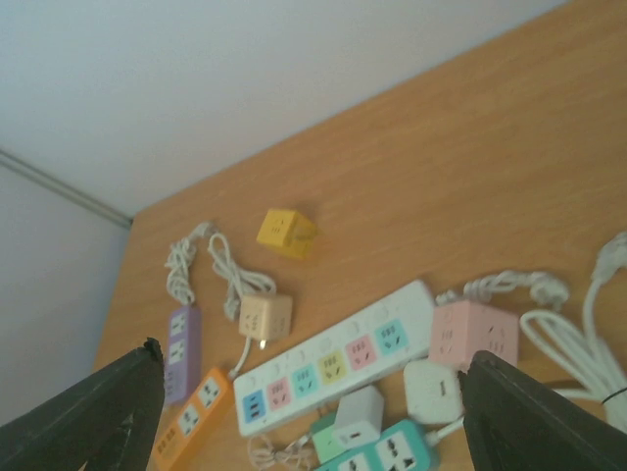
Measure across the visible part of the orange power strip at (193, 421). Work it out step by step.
Actual span ≈ 5.5 cm
Edges: (180, 412), (209, 434)
Span in the image = √((209 - 180)² + (434 - 412)²) = 36 px
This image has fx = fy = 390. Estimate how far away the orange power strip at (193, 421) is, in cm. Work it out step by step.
Distance from the camera = focal length · actual span / span in the image = 390 · 5.5 / 36 = 59.6 cm
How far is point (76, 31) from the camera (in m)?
0.582
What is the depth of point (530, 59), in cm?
53.8
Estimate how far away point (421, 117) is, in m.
0.603
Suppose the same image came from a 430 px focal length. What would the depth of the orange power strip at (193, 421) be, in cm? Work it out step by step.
Distance from the camera = focal length · actual span / span in the image = 430 · 5.5 / 36 = 65.7 cm
